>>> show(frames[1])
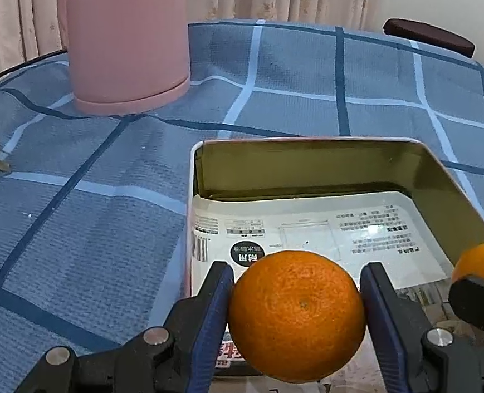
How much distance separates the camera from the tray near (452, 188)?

17.0cm

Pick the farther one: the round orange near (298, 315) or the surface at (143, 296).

the surface at (143, 296)

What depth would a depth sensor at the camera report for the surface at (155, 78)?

31.5cm

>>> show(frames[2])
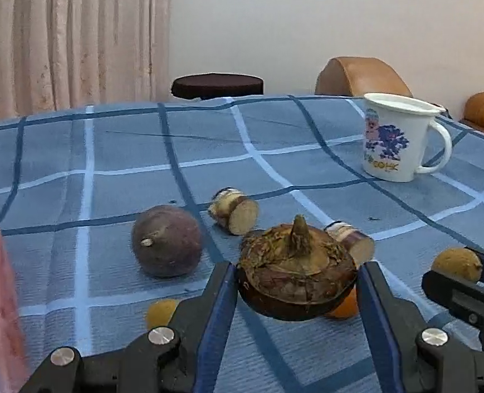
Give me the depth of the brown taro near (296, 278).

10.5cm

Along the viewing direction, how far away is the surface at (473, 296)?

12.7cm

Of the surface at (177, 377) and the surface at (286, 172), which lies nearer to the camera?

the surface at (177, 377)

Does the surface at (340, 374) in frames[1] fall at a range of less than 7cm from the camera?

no

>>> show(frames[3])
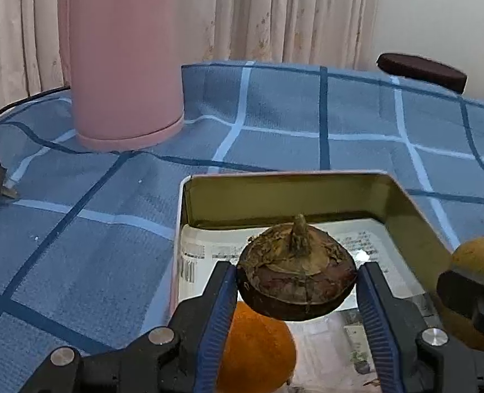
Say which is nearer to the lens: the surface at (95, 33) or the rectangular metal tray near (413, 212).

the rectangular metal tray near (413, 212)

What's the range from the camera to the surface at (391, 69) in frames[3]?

187.4cm

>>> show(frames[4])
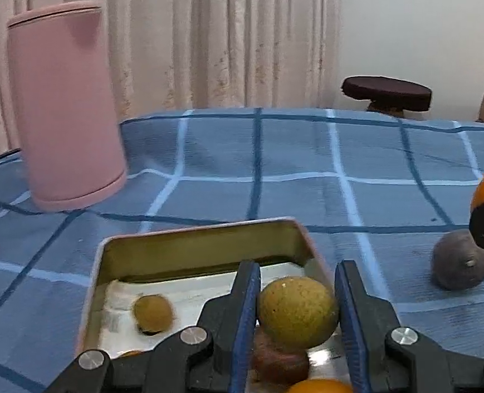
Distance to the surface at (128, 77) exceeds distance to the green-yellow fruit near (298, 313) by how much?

100.5cm

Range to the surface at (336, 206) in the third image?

24.8cm

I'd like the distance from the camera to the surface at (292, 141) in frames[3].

37.9cm

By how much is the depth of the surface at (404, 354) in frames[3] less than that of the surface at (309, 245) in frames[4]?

15.7cm

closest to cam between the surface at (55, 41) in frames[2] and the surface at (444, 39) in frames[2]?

the surface at (55, 41) in frames[2]

